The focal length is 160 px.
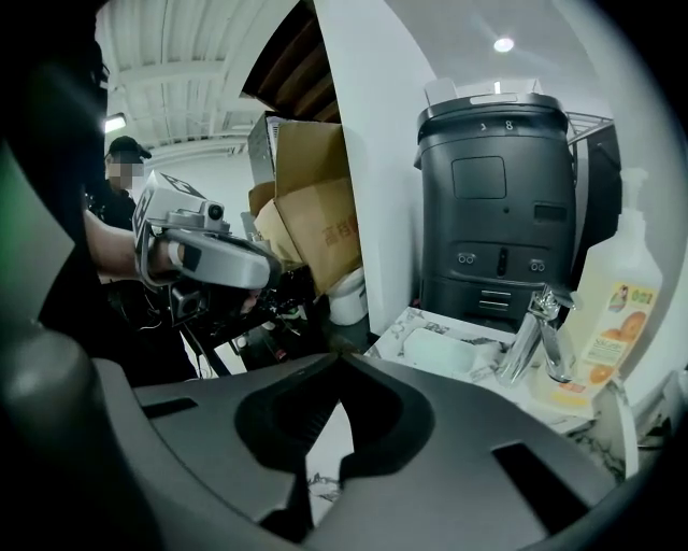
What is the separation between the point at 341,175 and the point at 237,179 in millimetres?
2578

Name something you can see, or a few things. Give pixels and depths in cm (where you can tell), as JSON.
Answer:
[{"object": "tap", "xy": [542, 329]}, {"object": "soap dish", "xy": [450, 350], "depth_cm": 25.6}]

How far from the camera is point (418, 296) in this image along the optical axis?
102.1 cm

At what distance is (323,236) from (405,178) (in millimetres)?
500

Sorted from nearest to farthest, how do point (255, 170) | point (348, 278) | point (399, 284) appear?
point (399, 284), point (348, 278), point (255, 170)

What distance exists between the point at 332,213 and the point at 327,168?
0.20 meters

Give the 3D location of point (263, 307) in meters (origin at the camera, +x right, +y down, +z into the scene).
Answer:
(-0.284, 0.120, 0.537)

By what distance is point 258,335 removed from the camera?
101.2 centimetres

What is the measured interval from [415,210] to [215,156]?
3.15m

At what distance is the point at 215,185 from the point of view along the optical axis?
2.03 meters

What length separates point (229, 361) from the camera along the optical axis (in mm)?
1221

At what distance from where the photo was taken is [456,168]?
384 millimetres

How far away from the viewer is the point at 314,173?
60.0 cm

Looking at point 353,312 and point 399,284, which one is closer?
point 399,284

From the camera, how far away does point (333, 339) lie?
1.02 metres

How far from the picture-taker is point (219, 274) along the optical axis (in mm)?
98

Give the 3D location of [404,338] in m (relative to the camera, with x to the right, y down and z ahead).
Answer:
(0.116, 0.124, 0.286)

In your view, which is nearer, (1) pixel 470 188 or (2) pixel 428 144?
(1) pixel 470 188
